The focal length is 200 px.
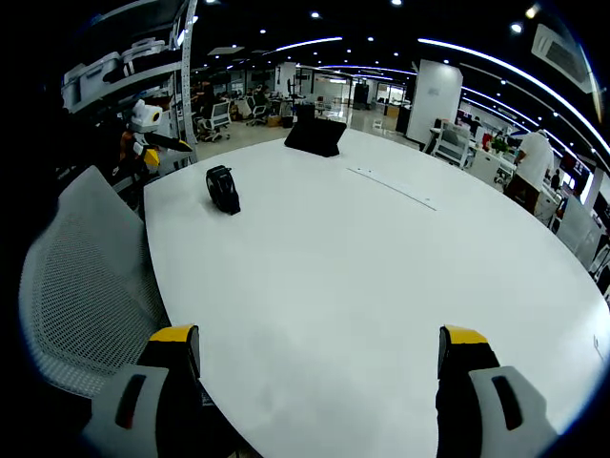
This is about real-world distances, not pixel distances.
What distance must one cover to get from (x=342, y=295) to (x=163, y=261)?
309mm

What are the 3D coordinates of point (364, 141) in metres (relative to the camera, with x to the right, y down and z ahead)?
(0.262, -0.470, 0.930)

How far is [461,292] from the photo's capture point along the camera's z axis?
0.268 metres

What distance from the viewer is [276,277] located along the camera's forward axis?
0.287 m

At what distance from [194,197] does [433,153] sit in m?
3.106

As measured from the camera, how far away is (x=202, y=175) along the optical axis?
555 mm

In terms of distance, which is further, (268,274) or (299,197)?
(299,197)

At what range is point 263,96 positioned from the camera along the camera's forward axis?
419.6cm

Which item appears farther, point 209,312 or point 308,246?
point 308,246

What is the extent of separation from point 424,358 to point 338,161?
2.033 ft

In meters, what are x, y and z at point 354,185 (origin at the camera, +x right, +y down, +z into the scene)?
(0.110, -0.130, 0.523)

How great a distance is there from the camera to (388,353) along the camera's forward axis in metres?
0.202

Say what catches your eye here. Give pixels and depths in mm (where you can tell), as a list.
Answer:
- tape measure (221,187): 373 mm
- mesh office chair (87,277)

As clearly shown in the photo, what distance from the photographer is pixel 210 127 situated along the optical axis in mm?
3226

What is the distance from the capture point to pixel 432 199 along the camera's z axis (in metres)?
0.506

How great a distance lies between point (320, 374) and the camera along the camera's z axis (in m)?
0.184

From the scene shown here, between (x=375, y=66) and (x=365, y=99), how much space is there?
130.1 centimetres

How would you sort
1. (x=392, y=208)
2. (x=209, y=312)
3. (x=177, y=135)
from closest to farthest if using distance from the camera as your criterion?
(x=209, y=312), (x=392, y=208), (x=177, y=135)
